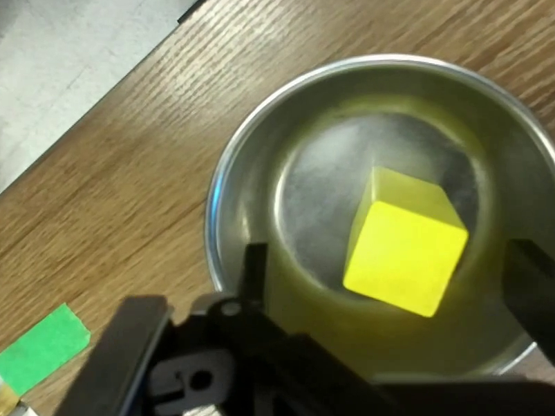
Tell me the distance between the camera and the yellow block @ x=406, y=256. Answer in mm.
Answer: The depth is 158 millimeters.
Range to the spot at x=429, y=30? Answer in mm.
Answer: The depth is 187 millimeters.
Pick the farther one: the spot at x=28, y=315 or the spot at x=307, y=158.
Answer: That would be the spot at x=28, y=315.
